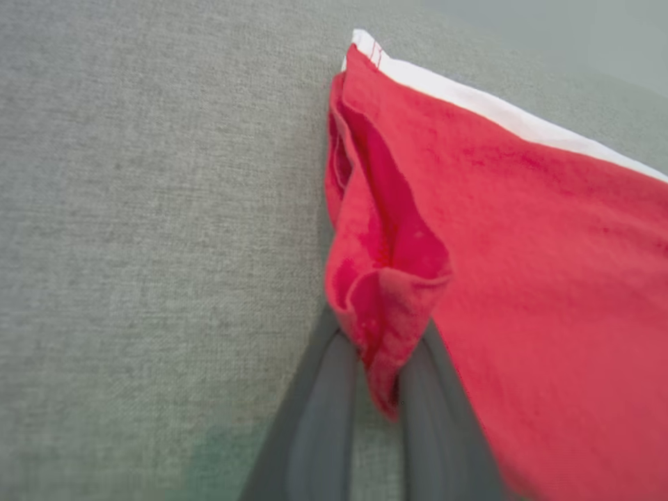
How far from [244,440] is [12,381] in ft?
0.19

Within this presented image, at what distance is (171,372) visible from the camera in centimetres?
9.4

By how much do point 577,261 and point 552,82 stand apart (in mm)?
196

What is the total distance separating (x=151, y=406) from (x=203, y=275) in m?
0.04

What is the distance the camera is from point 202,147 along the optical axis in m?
0.13

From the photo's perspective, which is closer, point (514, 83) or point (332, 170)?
point (332, 170)

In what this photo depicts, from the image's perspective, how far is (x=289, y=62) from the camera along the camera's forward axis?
0.529 feet

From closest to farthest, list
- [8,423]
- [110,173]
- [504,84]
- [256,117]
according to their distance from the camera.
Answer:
[8,423]
[110,173]
[256,117]
[504,84]

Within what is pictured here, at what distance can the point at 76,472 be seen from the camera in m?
0.08

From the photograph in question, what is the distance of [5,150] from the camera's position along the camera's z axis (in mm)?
108

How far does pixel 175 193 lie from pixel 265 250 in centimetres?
3.5

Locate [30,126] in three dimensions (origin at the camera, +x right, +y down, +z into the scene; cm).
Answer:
(-9.8, -4.0, 11.3)

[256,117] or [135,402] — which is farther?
[256,117]

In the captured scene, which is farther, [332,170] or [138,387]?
[332,170]

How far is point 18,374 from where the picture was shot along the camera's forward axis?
0.09 meters

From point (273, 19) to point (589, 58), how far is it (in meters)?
0.73

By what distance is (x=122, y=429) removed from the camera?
8.6cm

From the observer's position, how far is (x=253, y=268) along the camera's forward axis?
0.363 ft

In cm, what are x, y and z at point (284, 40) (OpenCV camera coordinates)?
(-2.5, -10.7, 16.9)

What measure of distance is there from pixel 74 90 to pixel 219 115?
1.96 inches

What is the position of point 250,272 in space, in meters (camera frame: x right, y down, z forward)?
(-0.026, 0.007, 0.110)

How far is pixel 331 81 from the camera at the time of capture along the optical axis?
0.16 metres

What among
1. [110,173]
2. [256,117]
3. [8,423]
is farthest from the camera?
[256,117]
